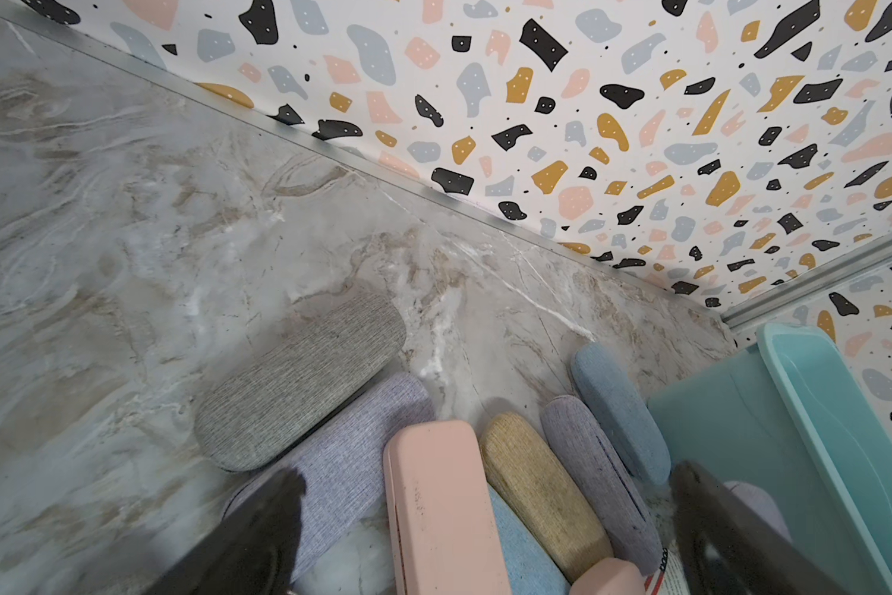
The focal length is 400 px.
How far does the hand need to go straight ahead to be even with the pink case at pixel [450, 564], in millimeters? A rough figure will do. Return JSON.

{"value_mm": 81}

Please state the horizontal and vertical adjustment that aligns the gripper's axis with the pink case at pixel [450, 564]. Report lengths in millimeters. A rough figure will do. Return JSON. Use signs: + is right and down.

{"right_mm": -22, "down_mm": 186}

